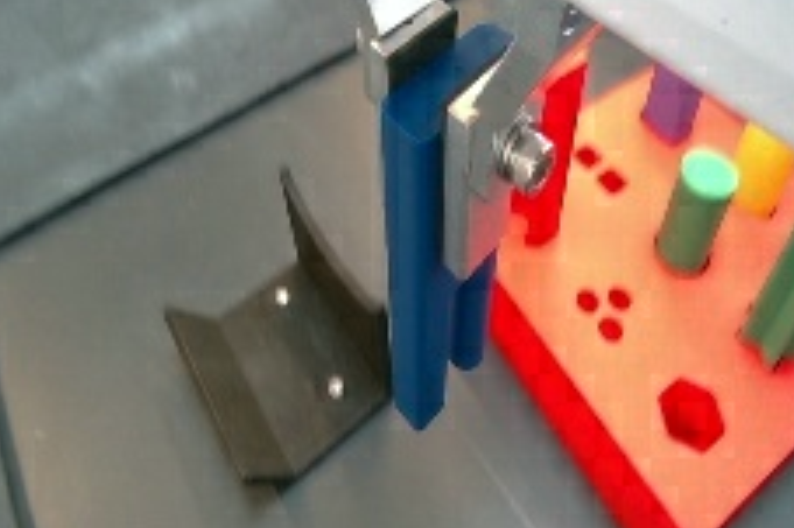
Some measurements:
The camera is 318 mm above the table.
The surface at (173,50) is 47 mm above the table.
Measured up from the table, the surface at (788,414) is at 49 mm.
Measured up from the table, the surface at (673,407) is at 31 mm.
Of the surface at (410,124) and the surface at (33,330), the surface at (410,124) is higher.
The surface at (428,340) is 180 mm above the table.
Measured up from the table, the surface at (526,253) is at 50 mm.
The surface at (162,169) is 0 mm above the table.
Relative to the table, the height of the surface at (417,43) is 245 mm.
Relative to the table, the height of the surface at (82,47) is 66 mm.
